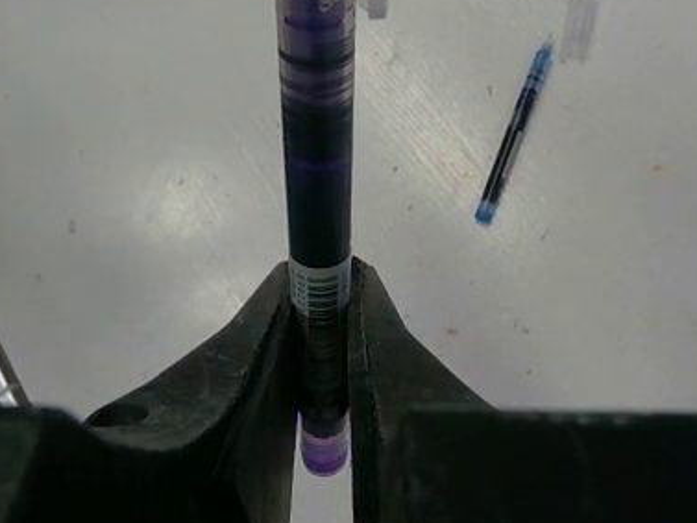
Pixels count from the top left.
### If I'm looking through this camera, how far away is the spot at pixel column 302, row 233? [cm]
10.8

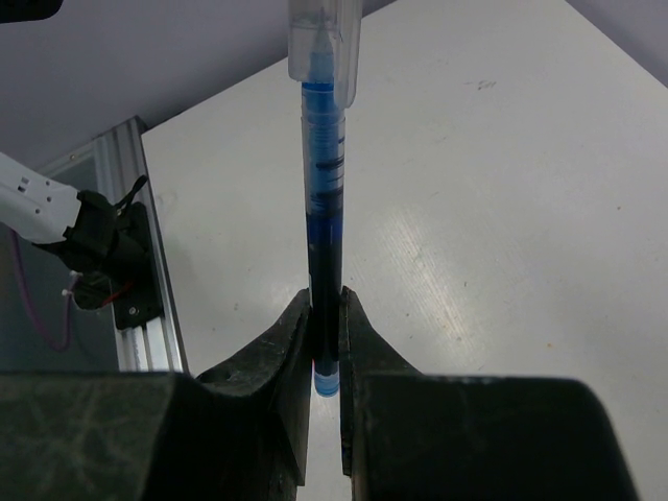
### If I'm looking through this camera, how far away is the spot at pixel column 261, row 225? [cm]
58.2

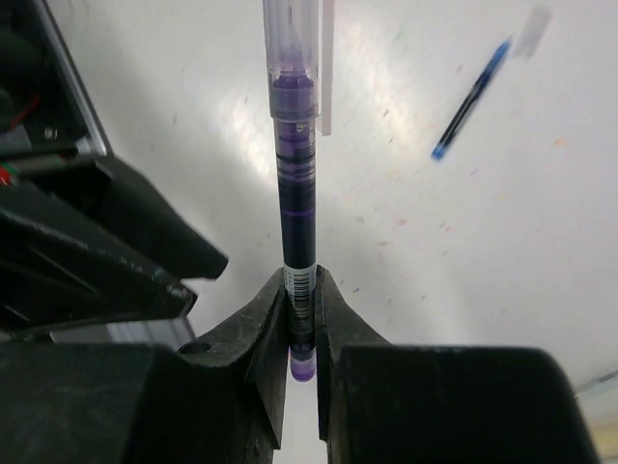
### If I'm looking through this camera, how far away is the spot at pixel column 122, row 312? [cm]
15.0

